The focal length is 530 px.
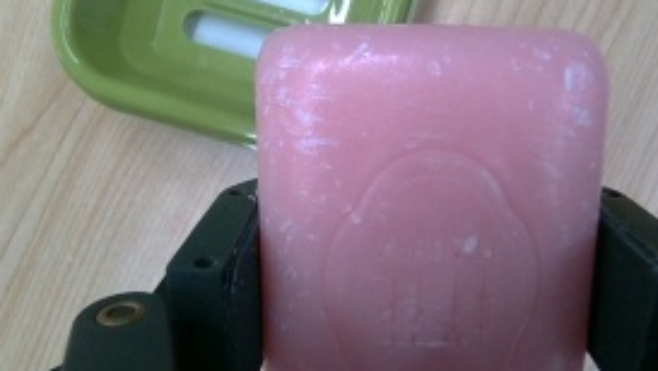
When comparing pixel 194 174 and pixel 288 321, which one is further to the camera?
pixel 194 174

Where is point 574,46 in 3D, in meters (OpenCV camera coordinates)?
(0.031, -0.017, 0.064)

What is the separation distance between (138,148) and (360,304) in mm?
136

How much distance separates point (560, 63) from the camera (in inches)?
2.50

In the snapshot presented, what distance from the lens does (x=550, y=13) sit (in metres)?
0.163

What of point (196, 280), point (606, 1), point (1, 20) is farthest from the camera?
point (1, 20)

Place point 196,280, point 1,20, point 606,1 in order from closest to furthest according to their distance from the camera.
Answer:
point 196,280
point 606,1
point 1,20

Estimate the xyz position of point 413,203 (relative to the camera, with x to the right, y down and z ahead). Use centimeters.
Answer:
(1.1, 0.2, 6.7)

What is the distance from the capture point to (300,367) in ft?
0.245

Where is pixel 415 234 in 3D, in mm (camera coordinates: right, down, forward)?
(11, 6, 68)

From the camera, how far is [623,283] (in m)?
0.067

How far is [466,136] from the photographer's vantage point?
2.58 inches

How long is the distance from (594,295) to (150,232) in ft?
0.490

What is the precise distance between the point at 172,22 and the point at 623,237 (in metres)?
0.147

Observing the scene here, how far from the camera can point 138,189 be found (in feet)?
0.605

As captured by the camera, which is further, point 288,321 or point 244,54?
point 244,54

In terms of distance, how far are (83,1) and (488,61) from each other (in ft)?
0.415

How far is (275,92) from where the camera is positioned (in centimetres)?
6.9

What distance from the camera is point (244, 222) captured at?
77 mm

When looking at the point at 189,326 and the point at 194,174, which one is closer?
the point at 189,326

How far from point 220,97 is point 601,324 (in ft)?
0.396

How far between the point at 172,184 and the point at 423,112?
13.4cm

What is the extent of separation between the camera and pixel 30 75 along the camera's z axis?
7.44 inches
